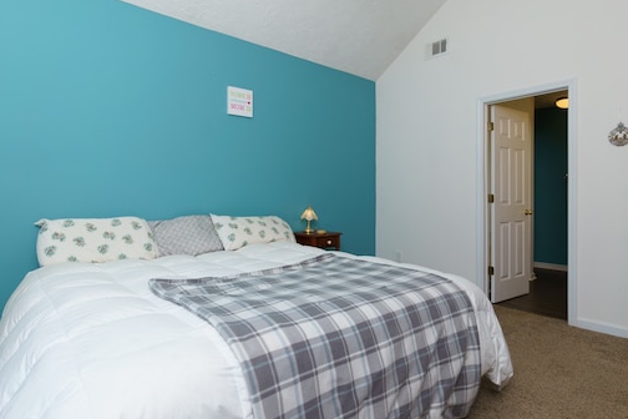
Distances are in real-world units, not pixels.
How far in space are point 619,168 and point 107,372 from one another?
3457 mm

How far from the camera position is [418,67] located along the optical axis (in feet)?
13.8

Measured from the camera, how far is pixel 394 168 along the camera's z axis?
14.6ft

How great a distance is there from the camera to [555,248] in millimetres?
5454

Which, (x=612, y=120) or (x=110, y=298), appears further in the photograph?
(x=612, y=120)

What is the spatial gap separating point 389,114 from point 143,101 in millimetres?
2655

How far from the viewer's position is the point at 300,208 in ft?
12.9

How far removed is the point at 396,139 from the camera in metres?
4.41

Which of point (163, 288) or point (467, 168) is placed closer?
point (163, 288)

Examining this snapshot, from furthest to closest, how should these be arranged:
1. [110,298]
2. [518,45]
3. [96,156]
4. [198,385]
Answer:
[518,45]
[96,156]
[110,298]
[198,385]

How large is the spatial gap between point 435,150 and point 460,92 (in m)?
0.58

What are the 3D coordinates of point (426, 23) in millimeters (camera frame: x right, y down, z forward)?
(1144, -1892, 4102)

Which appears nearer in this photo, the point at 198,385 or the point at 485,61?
the point at 198,385

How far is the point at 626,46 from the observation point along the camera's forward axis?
2.89m

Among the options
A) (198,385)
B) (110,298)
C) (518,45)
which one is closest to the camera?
(198,385)

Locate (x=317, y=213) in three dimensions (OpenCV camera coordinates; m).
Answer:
(0.03, 0.05, 4.08)

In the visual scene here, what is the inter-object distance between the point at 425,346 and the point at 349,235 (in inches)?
112

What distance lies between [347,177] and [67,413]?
3749mm

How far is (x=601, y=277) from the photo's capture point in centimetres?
301

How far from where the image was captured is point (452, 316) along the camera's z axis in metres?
1.69

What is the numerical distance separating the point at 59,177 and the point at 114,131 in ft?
1.61

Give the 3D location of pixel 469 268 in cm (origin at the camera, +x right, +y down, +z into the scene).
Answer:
(150, 58, 379)

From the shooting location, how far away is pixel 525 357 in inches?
99.0
